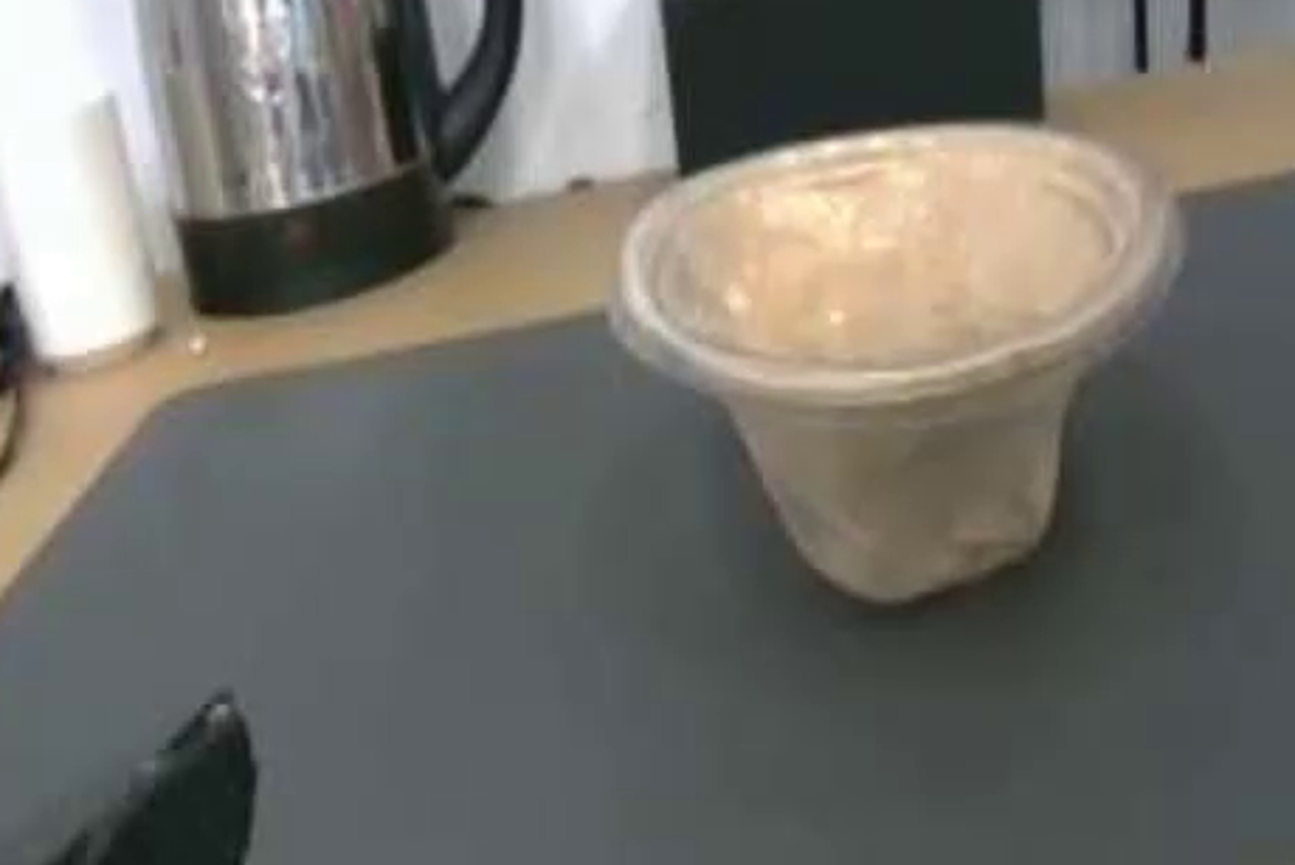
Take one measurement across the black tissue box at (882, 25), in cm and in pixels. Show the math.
True size ≈ 19.5 cm
Opposite edges: (669, 58), (1036, 3)
Apparent size = √((1036 - 669)² + (58 - 3)²) = 371 px
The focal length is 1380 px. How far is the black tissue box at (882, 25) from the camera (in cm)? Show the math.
Distance from the camera = focal length × true size / apparent size = 1380 × 19.5 / 371 = 72.5 cm
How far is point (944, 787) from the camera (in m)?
0.30
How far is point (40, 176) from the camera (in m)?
0.66
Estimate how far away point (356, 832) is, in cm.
32.2
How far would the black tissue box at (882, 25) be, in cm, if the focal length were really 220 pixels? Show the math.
Distance from the camera = focal length × true size / apparent size = 220 × 19.5 / 371 = 11.6 cm
